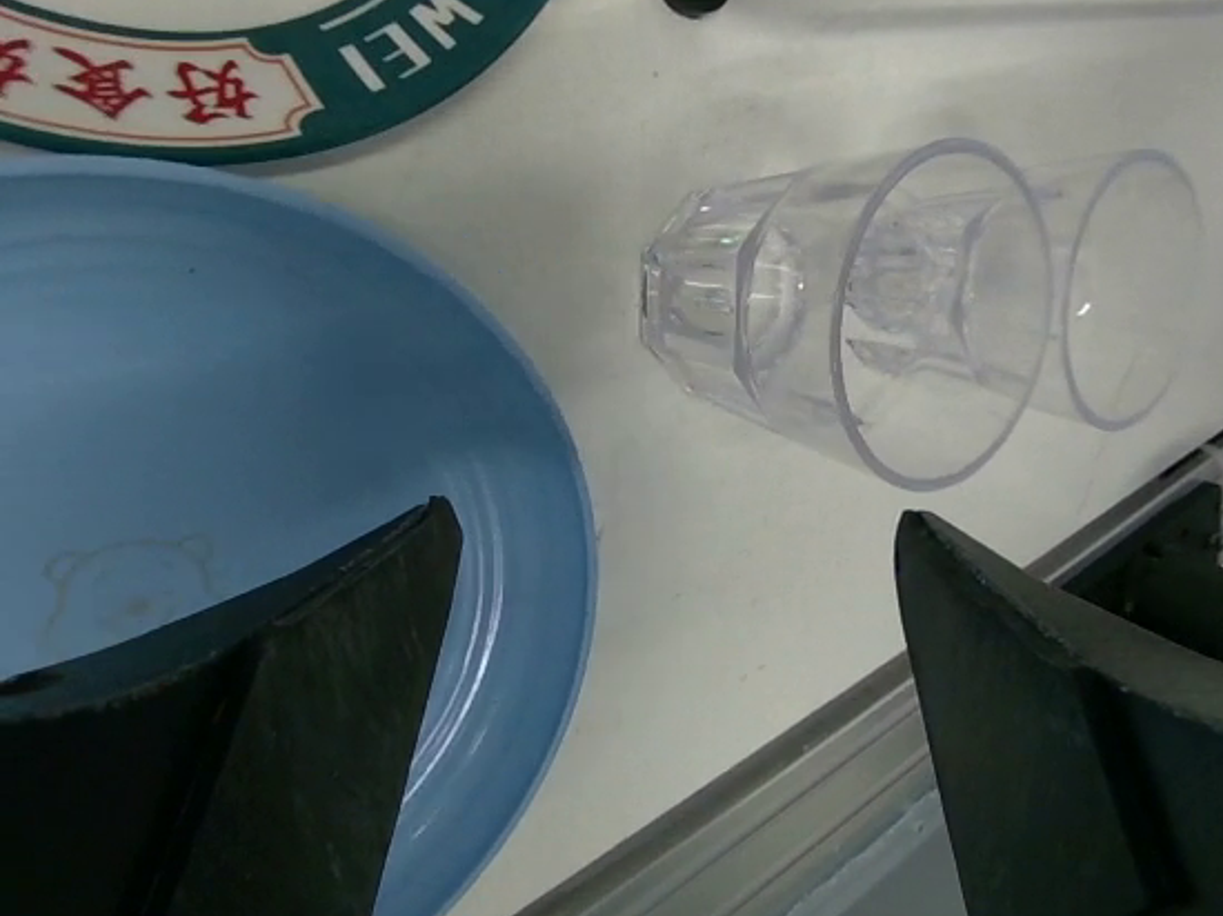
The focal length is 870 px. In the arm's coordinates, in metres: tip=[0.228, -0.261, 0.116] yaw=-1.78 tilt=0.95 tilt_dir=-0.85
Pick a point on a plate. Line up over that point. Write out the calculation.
Plate: pixel (225, 441)
Going straight down, the gripper lands at: (453, 443)
Offset right in the picture: about -0.050 m
Offset up in the picture: about 0.005 m
Picture right, in the arm's axes = (cos(yaw), sin(yaw)) = (cos(-1.78), sin(-1.78)) = (-0.208, -0.978)
Picture up, in the arm's axes = (-sin(yaw), cos(yaw)) = (0.978, -0.208)
Move = offset right * picture right + offset up * picture up = -0.050 * (-0.208, -0.978) + 0.005 * (0.978, -0.208) = (0.015, 0.048) m
Goal = tip + move = (0.228, -0.261) + (0.015, 0.048) = (0.243, -0.213) m
Distance to move = sqrt(0.015^2 + 0.048^2) = 0.050 m
Lined up before moving (within 0.02 m)? 0.050 >= 0.02, so no
